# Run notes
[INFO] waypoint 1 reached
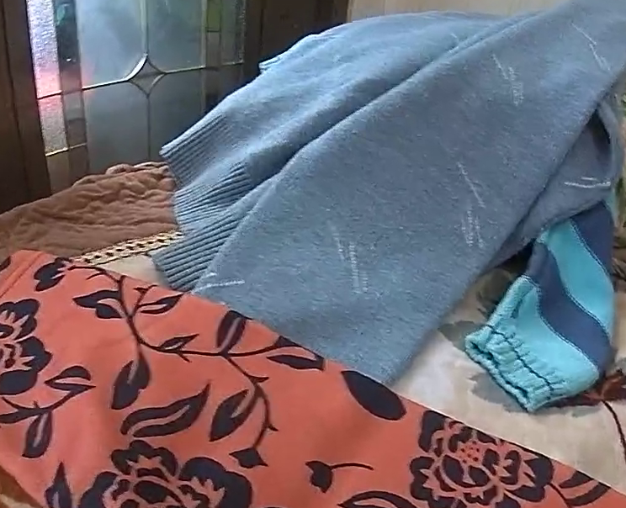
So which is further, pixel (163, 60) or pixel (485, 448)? Pixel (163, 60)
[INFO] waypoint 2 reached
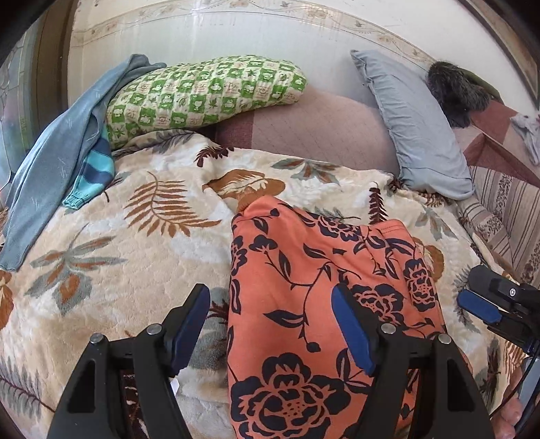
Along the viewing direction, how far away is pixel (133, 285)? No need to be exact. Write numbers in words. Nineteen centimetres
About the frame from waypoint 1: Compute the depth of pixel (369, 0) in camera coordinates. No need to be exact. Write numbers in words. Ninety-five centimetres
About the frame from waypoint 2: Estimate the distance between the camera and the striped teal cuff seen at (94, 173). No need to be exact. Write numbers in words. Thirty-one centimetres
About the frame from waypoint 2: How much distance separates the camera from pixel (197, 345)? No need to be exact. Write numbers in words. Sixteen centimetres
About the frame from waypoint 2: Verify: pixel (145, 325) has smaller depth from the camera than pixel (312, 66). Yes
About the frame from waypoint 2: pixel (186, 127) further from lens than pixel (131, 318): Yes
